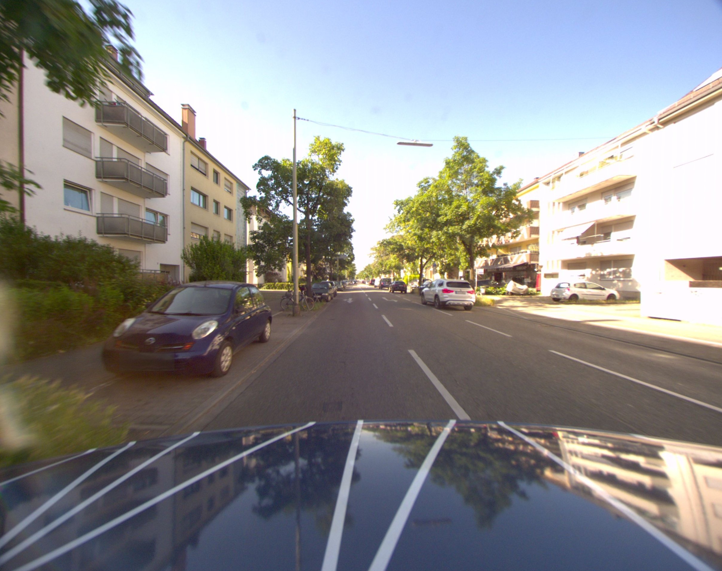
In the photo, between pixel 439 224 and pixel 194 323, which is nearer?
pixel 194 323

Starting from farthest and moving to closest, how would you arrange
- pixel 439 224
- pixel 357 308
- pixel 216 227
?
pixel 216 227
pixel 439 224
pixel 357 308

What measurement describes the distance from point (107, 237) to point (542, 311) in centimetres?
2356

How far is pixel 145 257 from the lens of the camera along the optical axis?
1661 centimetres

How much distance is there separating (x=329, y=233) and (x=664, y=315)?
16113 millimetres

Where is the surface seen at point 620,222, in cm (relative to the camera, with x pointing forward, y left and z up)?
(2012, -1904, 460)

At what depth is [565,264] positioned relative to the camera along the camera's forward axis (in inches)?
998

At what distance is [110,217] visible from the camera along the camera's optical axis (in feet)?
47.1

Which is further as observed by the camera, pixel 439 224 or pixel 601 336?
pixel 439 224

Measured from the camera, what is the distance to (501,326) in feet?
34.6

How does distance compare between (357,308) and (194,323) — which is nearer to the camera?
(194,323)

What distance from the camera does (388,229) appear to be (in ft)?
110

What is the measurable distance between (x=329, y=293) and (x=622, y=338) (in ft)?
49.8

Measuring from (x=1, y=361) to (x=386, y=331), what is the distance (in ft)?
27.2

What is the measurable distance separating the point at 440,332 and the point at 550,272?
25.3 meters

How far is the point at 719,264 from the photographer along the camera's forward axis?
57.3ft

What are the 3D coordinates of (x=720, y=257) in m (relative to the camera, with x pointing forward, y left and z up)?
(14.68, -19.22, 1.47)

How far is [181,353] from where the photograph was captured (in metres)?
3.87

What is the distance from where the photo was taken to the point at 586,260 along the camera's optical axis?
23002 millimetres

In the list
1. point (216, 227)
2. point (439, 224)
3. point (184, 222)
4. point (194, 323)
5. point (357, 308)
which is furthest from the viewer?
point (216, 227)

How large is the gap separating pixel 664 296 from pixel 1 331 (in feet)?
62.9

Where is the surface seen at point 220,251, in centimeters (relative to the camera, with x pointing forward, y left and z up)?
(1175, 610, 147)

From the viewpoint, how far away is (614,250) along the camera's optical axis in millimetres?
19146
